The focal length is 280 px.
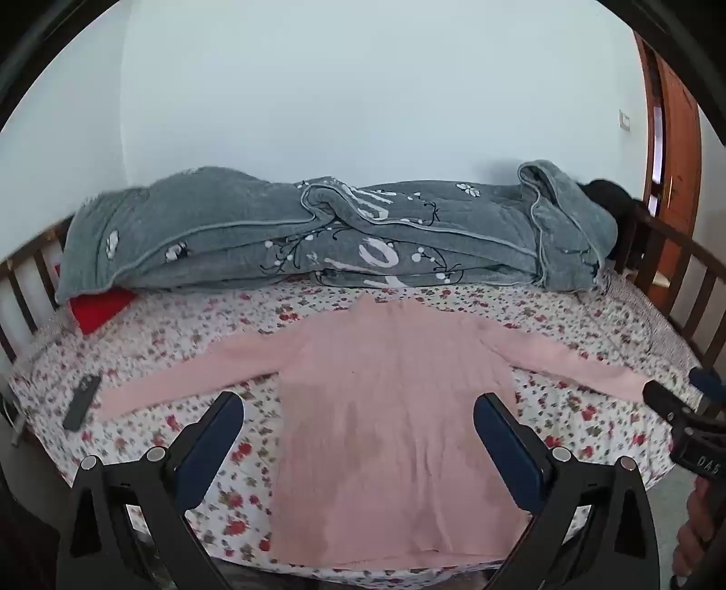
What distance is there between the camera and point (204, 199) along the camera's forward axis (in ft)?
1.952

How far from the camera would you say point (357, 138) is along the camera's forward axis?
2.594 ft

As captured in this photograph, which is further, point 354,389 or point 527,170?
point 527,170

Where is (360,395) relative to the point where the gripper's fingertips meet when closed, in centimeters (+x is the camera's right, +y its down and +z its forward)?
(0.3, 8.2, 26.8)

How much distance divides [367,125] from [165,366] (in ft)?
2.916

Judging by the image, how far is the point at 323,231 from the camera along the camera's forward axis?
65.6 cm

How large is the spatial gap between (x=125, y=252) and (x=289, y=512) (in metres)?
0.739

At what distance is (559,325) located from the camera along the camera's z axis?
52.6cm

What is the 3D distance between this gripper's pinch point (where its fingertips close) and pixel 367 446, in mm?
239

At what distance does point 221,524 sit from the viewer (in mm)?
253

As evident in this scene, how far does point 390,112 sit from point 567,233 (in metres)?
0.664

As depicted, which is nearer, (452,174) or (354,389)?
(354,389)

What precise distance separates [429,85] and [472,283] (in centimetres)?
68.9

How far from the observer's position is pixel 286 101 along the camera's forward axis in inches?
27.70

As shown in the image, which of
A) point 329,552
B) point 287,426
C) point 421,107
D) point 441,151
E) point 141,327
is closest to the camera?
point 329,552

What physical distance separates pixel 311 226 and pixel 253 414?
466mm

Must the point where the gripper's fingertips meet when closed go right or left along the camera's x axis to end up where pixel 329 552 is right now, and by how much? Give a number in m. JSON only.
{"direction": "left", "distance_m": 0.033}

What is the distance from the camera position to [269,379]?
442 millimetres

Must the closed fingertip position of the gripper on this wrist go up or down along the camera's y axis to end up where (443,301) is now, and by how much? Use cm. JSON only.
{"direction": "up", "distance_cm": 6.7}

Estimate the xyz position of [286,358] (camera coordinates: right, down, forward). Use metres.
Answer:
(-0.125, 0.075, 0.468)

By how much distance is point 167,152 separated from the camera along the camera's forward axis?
2.446 ft

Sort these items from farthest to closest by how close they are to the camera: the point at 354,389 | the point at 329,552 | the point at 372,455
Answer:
the point at 354,389, the point at 372,455, the point at 329,552

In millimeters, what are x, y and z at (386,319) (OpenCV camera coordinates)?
(56, 8, 561)

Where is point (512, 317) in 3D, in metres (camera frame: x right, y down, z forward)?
(0.349, 0.005, 0.564)

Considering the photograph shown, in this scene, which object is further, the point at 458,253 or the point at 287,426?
the point at 458,253

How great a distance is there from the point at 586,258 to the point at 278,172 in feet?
3.290

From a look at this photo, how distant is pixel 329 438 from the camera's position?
0.341m
